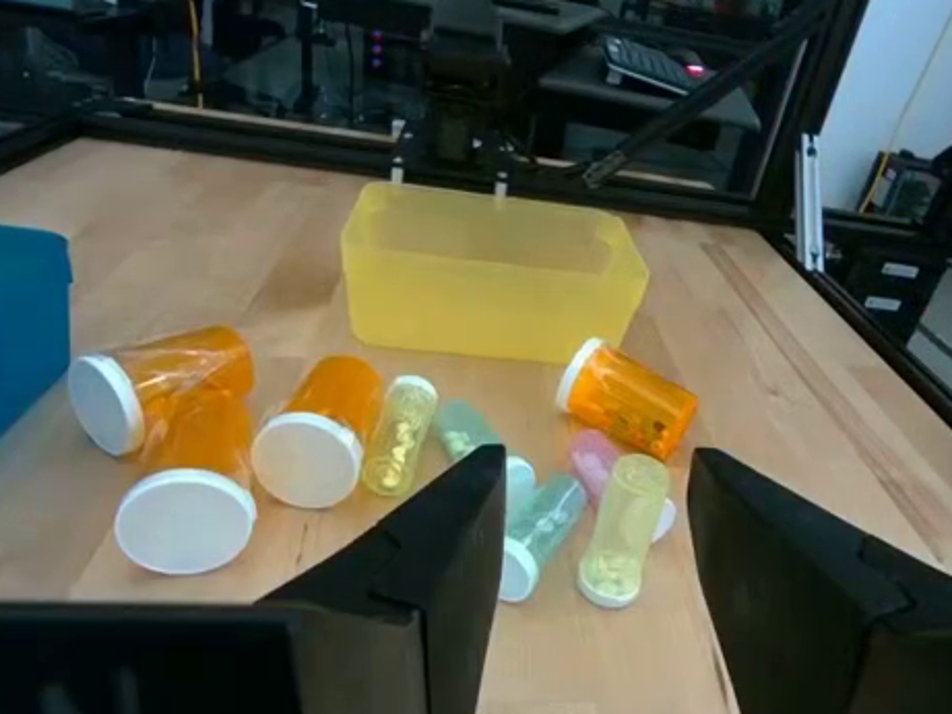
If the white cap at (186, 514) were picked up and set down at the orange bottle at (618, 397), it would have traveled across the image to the right.
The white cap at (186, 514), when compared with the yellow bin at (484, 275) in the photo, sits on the left.
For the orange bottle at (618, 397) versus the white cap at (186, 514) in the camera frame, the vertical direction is up.
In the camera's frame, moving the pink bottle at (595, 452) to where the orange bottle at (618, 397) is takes 1.4 cm to the right, 2.8 cm up and 1.5 cm forward.
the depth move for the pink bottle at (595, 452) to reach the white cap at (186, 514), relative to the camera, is closer
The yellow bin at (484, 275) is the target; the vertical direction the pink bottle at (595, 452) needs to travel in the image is up.
